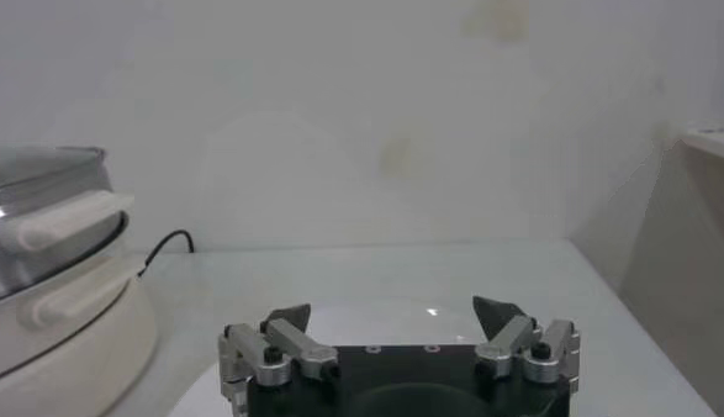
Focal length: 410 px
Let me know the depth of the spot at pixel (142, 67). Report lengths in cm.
It's about 60.3 centimeters away.
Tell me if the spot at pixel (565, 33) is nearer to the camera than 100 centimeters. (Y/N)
Y
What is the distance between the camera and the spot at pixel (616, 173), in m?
I'd estimate 0.569 meters.
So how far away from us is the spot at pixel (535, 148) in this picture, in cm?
57.2 centimeters from the camera.
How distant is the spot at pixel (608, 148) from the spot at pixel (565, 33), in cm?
roughly 17.0 centimeters
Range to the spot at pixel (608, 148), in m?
Looks like 0.559 meters.
